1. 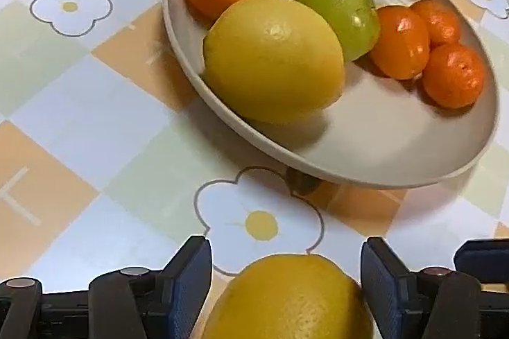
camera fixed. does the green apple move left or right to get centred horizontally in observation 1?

left

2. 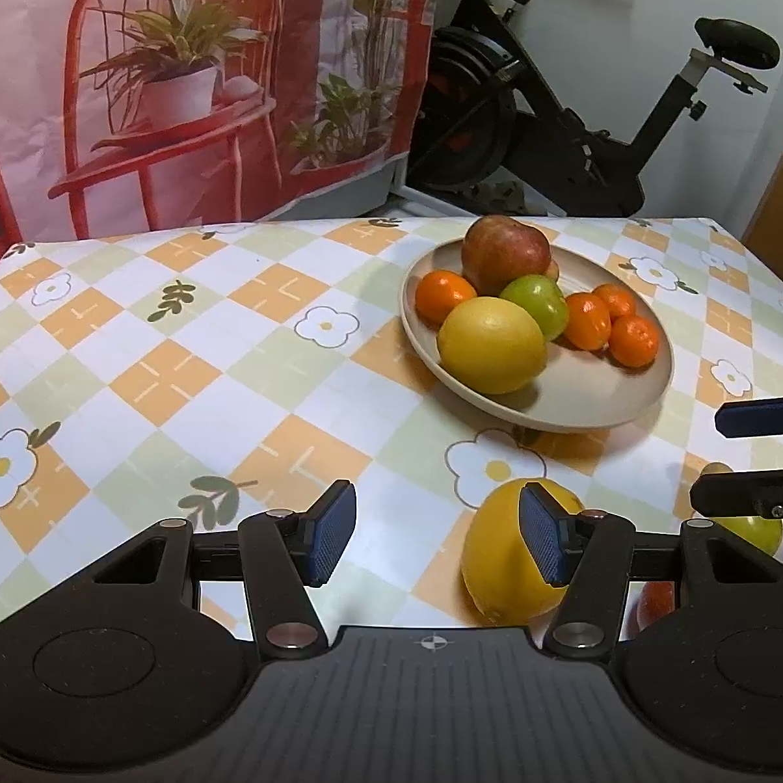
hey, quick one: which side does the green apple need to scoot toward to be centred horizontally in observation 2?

left

